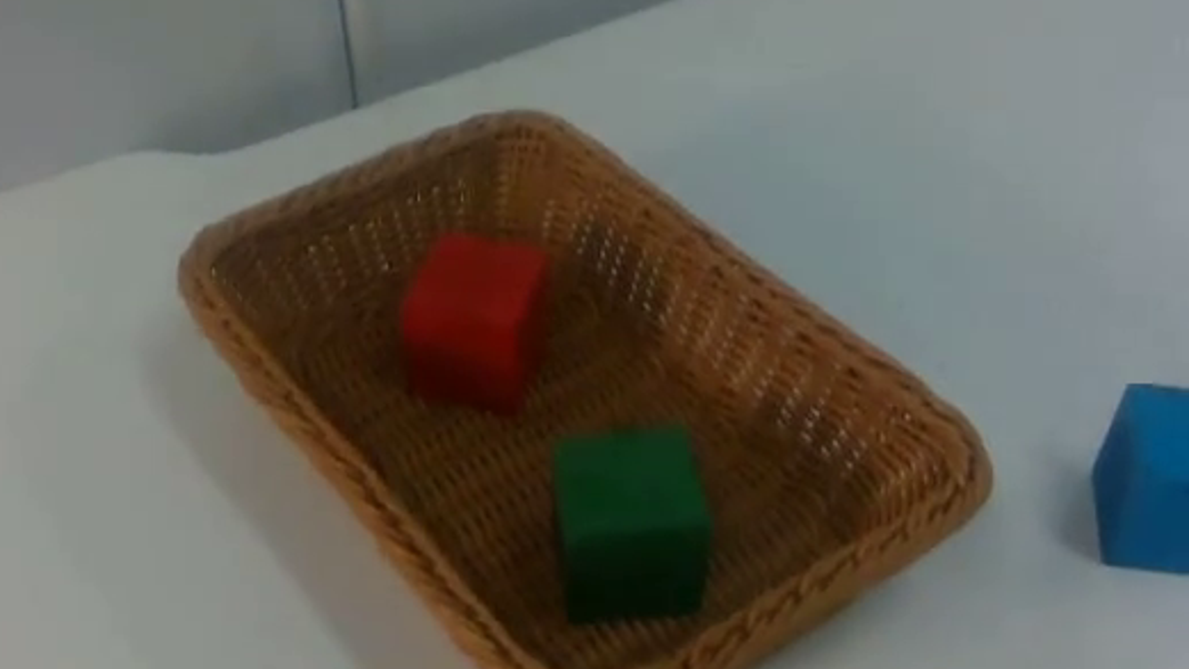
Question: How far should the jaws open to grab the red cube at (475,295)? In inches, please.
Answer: 2.2 inches

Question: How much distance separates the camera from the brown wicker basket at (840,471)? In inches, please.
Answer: 20.8 inches

